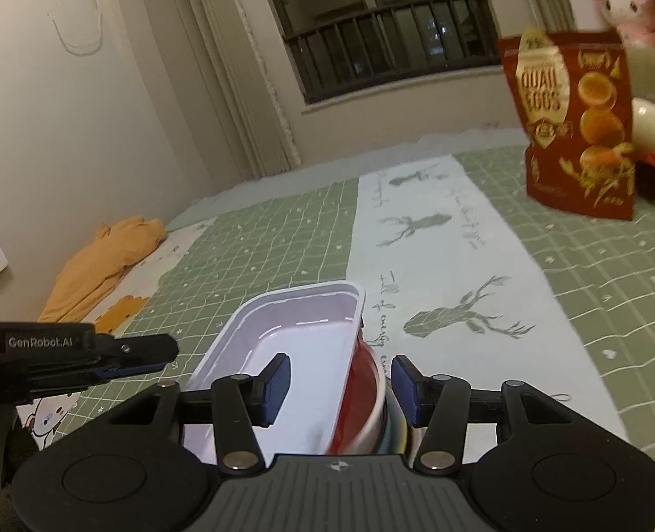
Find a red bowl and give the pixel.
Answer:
[364,393]

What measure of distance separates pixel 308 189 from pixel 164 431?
1099 millimetres

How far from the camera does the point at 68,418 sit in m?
0.45

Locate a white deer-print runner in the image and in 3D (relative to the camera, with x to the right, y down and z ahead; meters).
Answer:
(447, 249), at (0.203, -0.029, 0.541)

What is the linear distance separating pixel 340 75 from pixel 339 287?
224.7cm

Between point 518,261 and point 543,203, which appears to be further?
point 543,203

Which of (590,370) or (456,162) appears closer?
(590,370)

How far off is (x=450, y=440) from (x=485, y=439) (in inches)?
9.77

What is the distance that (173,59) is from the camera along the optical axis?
5.652 feet

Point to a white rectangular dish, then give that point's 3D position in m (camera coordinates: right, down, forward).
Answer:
[299,321], at (-0.024, 0.047, 0.281)

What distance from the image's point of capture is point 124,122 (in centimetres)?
137.5

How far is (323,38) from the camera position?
1.93m

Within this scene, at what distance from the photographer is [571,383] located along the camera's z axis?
0.830 feet

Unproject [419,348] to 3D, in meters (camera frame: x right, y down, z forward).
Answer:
(0.110, 0.098, 0.379)

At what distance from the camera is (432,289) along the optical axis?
0.47 m

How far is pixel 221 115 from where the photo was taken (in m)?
2.19

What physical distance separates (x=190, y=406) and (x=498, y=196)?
28.37 inches

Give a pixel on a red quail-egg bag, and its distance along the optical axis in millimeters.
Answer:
(577,124), 438 millimeters

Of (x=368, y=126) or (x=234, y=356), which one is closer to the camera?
(x=234, y=356)

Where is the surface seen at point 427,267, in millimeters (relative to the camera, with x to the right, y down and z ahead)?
(159, 2, 514)

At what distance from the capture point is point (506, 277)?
0.42 meters
